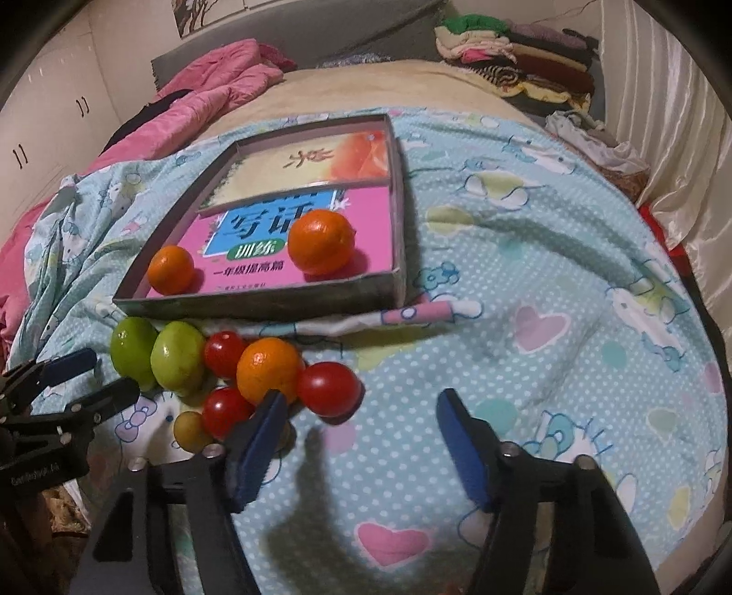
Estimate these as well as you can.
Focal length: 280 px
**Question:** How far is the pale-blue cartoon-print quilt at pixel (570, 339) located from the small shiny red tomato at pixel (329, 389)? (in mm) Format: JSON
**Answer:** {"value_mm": 135}

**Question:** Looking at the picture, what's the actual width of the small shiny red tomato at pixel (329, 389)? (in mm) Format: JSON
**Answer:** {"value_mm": 32}

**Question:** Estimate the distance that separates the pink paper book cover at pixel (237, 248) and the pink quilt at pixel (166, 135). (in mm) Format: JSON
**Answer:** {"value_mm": 567}

